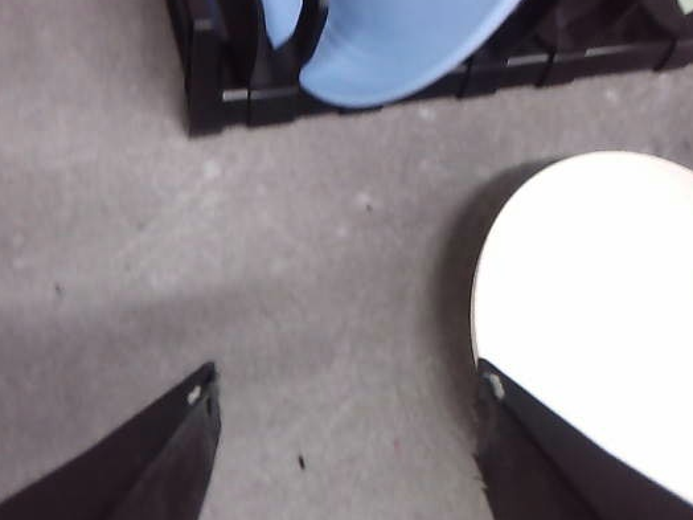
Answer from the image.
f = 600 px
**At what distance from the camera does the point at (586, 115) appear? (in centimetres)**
36.6cm

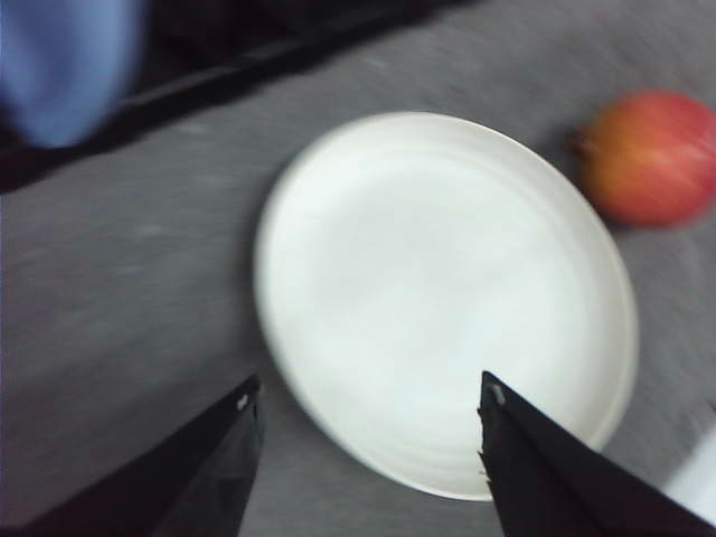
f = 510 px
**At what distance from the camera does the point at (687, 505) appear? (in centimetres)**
28.6cm

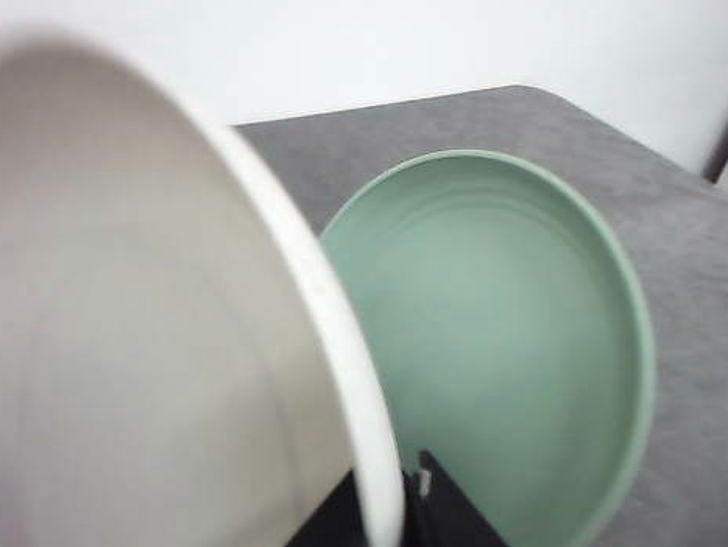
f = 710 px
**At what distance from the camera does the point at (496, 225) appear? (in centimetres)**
33.0cm

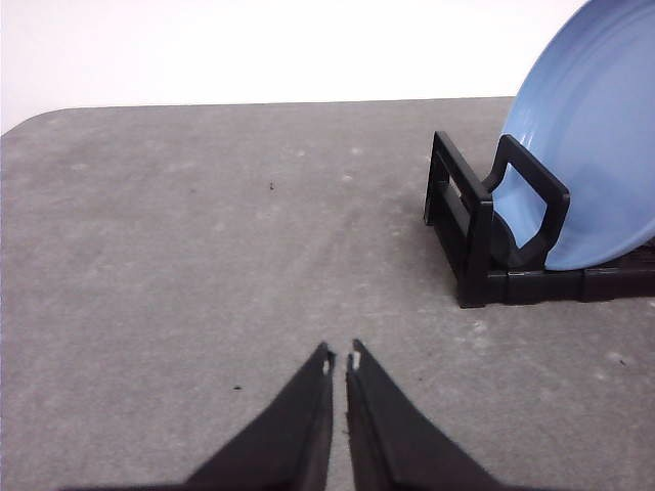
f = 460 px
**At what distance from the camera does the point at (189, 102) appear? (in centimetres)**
70.3cm

